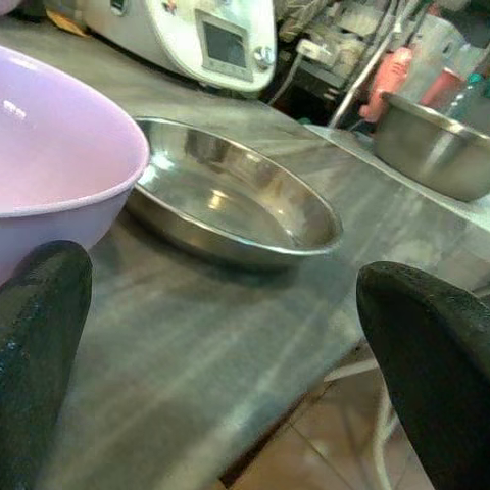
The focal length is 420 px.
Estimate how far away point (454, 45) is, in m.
0.86
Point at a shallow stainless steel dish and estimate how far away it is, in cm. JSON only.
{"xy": [207, 193], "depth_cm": 28.7}
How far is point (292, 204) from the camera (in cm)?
29.9
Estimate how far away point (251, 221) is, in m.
0.28
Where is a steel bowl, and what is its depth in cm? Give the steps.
Location: (421, 157)
Edges: (426, 185), (456, 122)
Size in pixels = sqrt((456 - 426)^2 + (185 - 122)^2) = 70 px
True size: about 11.0 cm
Distance from the camera = focal length * true size / size in pixels = 420 * 11.0 / 70 = 66.0 cm
